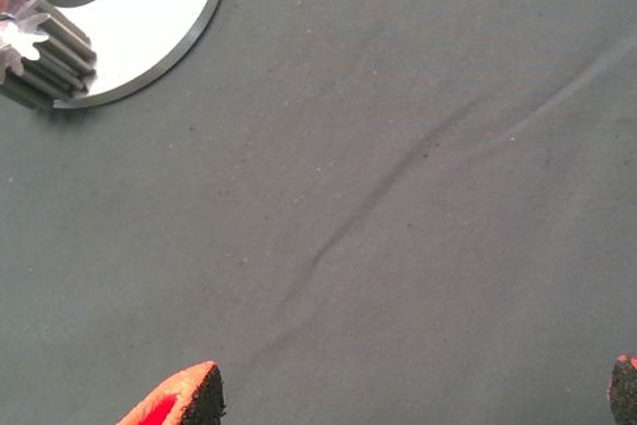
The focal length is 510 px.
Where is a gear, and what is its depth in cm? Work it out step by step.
Location: (26, 50)
Opposite edges: (1, 90), (51, 6)
Size in pixels = √((51 - 1)² + (90 - 6)²) = 98 px
True size ≈ 3.7 cm
Depth = focal length · true size / size in pixels = 510 · 3.7 / 98 = 19.3 cm
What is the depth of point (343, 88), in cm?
20.3
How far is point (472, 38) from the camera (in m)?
0.201
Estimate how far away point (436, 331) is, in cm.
18.5
